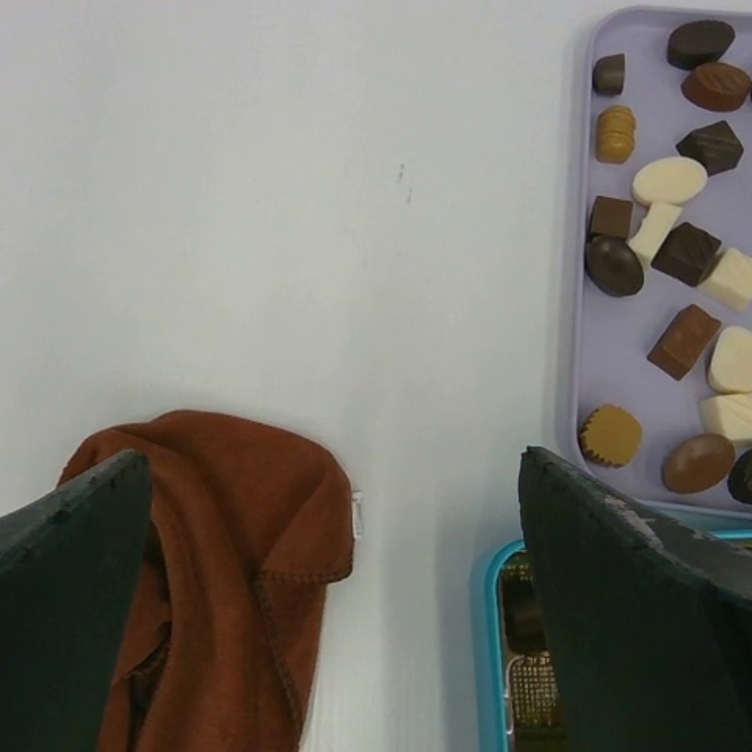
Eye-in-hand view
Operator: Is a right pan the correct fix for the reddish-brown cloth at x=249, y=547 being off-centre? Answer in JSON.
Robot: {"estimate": "no"}
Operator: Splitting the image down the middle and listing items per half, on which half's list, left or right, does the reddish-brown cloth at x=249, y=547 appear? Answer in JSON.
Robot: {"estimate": "left"}
